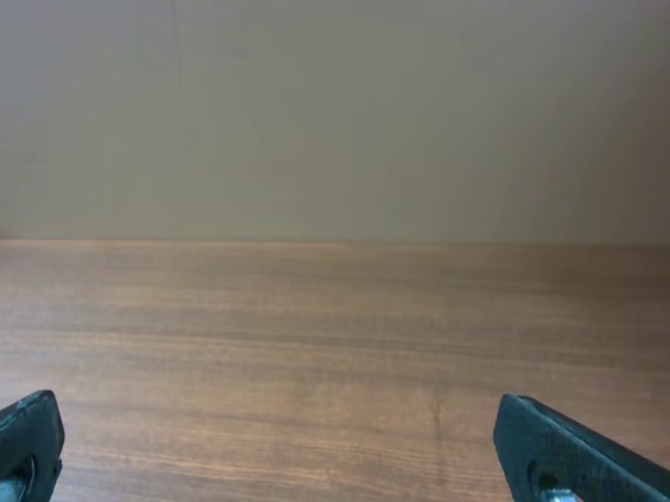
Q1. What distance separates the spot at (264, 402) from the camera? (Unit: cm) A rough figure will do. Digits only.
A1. 36

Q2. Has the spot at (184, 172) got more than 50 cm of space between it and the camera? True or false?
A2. True.

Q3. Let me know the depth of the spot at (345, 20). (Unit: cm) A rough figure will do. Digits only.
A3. 51

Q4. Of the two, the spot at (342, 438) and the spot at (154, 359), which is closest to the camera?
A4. spot at (342, 438)

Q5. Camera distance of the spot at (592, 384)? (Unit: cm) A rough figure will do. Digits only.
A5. 39

